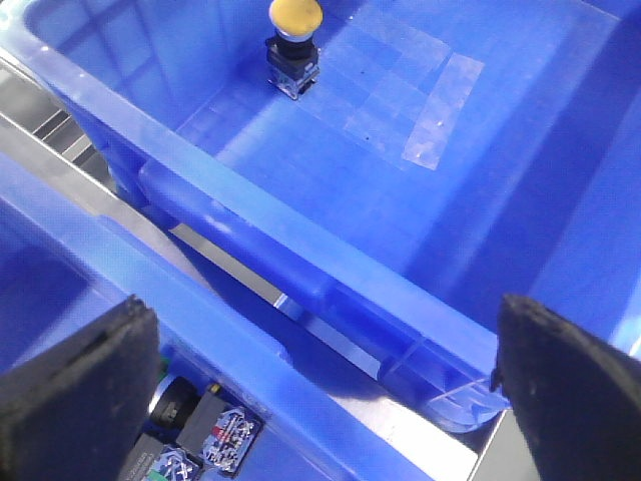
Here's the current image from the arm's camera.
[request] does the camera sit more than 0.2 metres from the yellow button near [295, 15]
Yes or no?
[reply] Yes.
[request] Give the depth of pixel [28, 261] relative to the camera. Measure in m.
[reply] 0.330 metres.
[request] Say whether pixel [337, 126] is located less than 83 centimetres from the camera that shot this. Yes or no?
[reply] Yes.
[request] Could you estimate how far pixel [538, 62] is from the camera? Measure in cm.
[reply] 44.6 centimetres.
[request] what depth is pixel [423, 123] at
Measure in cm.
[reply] 41.6 centimetres.
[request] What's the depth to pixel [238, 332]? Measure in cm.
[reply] 17.9 centimetres.
